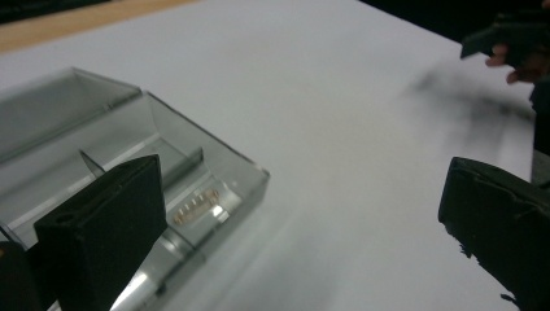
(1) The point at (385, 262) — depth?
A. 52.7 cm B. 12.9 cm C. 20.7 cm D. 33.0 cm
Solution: C. 20.7 cm
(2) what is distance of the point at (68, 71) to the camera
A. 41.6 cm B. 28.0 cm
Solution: B. 28.0 cm
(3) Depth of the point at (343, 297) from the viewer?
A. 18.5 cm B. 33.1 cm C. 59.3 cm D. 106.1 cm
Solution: A. 18.5 cm
